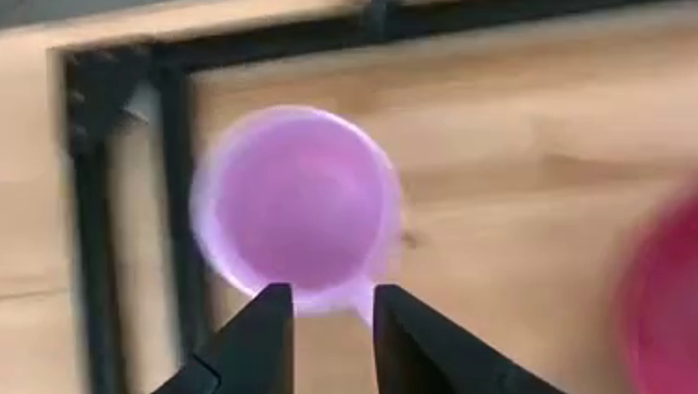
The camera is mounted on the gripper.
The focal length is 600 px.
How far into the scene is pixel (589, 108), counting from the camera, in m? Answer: roughly 0.354 meters
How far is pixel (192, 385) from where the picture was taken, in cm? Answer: roughly 6.7 centimeters
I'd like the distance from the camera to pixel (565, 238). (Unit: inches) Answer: roughly 13.7 inches
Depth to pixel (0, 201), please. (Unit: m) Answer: roughly 0.362 meters
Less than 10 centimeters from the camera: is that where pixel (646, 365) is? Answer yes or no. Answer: no
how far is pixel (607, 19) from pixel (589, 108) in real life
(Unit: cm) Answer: roughly 5.2 centimeters
